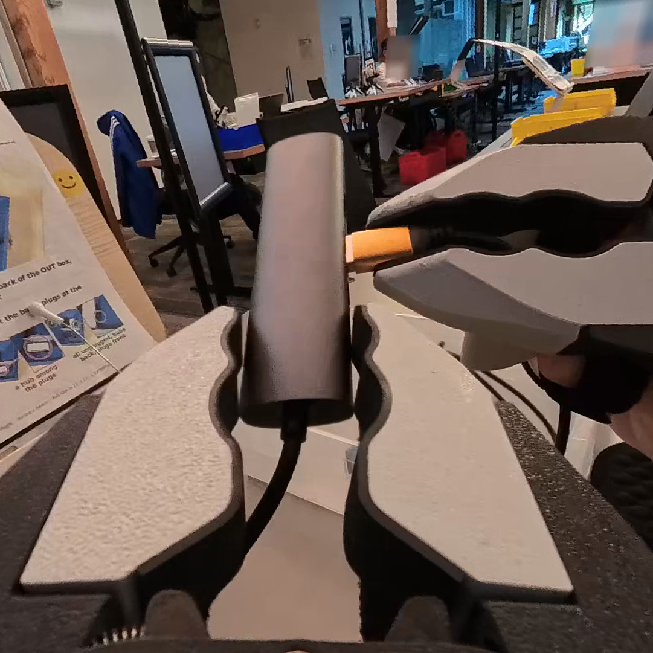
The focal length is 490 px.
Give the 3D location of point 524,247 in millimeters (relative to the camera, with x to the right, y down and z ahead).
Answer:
(54, -21, 139)

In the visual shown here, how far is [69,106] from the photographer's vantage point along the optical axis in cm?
84.6

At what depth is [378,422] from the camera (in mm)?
88

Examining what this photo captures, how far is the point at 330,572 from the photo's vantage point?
0.375 m

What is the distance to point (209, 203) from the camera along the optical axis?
1021mm

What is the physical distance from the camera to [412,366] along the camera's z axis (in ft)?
0.339

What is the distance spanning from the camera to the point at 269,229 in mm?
150

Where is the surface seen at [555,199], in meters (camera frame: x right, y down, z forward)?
(0.069, -0.038, 0.153)

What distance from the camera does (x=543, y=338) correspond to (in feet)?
0.445

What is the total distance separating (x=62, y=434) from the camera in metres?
0.082

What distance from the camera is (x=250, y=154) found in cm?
252.8
